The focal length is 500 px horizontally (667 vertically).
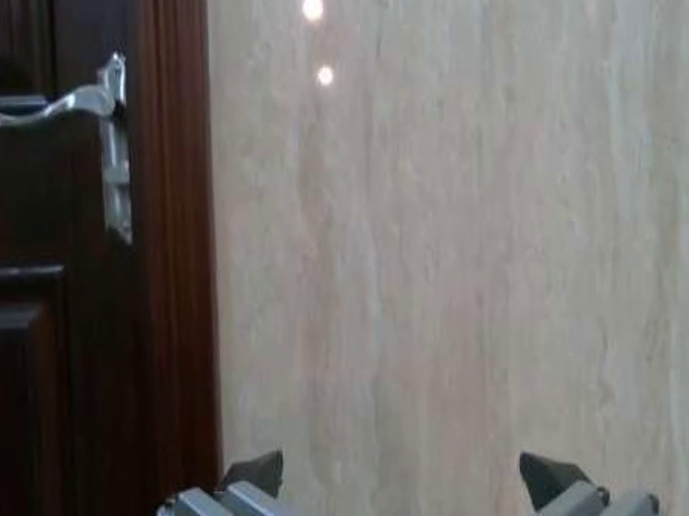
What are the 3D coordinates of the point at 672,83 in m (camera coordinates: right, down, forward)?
(0.302, -0.120, 0.447)

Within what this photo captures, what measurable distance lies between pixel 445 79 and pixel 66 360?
17.47 inches

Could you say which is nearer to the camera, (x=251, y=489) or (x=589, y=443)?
(x=251, y=489)

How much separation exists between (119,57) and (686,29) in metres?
0.556

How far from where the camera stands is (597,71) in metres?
0.448

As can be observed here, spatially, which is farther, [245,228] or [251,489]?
[245,228]

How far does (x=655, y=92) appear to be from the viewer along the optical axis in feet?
1.468

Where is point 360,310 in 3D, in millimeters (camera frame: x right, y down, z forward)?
(16, 36, 446)

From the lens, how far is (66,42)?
0.552 metres

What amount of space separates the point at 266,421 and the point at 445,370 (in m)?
0.163

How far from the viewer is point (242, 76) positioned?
0.452 meters

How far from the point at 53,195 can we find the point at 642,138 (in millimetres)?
587

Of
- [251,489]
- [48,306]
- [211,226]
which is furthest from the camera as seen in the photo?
[48,306]

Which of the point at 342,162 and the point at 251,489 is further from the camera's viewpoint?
the point at 342,162

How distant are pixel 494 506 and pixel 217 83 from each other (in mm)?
376

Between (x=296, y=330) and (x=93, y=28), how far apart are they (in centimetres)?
33.2

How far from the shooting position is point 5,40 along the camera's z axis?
1.815 feet

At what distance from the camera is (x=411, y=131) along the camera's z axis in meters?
0.449

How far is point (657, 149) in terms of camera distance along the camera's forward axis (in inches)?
17.57

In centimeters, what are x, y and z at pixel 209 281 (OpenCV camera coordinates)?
(-11.1, 1.6, 42.5)

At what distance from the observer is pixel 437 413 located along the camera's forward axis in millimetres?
442

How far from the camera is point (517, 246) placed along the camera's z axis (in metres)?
0.445

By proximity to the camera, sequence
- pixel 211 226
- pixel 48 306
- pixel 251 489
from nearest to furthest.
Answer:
pixel 251 489 < pixel 211 226 < pixel 48 306
